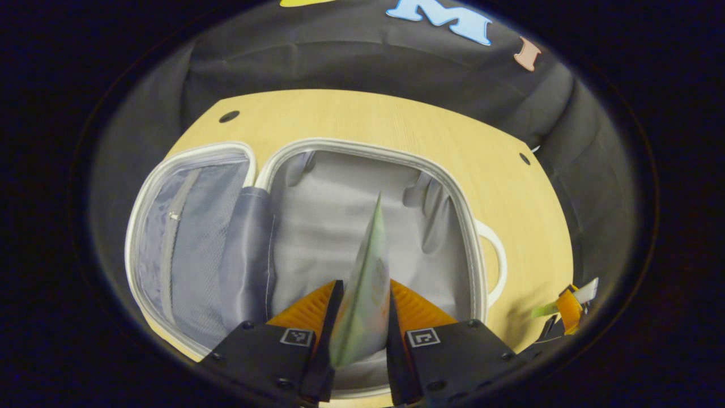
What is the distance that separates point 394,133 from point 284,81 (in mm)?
589

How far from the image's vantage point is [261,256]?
0.137 metres

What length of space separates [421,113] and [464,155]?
18.2 cm

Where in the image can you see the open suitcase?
(374,192)

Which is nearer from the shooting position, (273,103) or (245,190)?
(245,190)

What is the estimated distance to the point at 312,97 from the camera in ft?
1.240

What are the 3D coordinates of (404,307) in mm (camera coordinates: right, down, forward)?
(27, 75, 96)

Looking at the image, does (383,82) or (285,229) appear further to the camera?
(383,82)

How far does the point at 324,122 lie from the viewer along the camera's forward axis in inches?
12.92

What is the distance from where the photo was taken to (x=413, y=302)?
10.1 cm

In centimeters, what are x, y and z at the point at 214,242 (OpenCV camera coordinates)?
(-16.0, 4.5, 14.1)

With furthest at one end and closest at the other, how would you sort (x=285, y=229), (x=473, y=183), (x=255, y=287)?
(x=473, y=183) > (x=285, y=229) > (x=255, y=287)

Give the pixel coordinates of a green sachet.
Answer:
(368, 266)

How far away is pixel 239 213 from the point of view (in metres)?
0.137

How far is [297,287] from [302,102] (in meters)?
0.444

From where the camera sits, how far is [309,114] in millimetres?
337

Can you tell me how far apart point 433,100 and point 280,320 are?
83.1 centimetres

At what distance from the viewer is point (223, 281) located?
0.345ft

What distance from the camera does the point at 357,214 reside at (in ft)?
0.721
